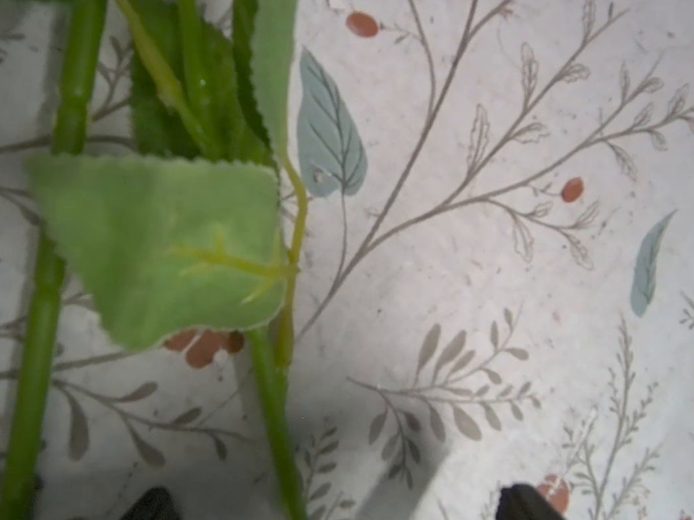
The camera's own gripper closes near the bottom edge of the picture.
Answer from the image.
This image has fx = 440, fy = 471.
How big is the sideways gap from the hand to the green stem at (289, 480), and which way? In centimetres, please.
left: 1.0 cm

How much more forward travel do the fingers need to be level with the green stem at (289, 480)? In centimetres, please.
0.8 cm

